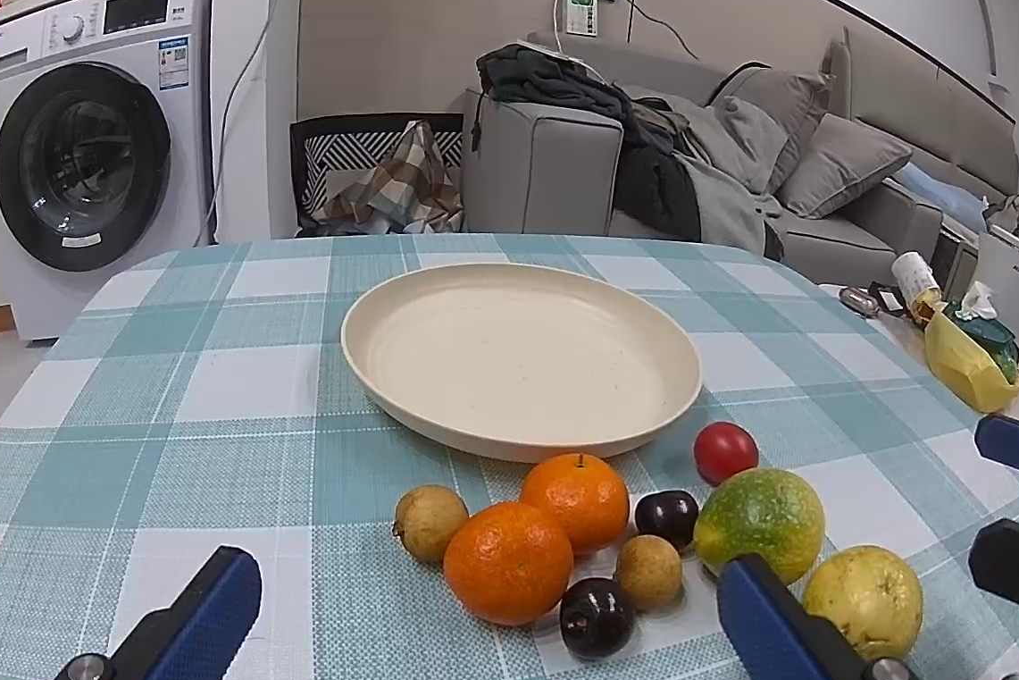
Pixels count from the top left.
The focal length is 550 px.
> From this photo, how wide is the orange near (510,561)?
approx. 41 mm
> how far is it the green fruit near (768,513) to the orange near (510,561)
approx. 94 mm
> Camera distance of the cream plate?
approx. 327 mm
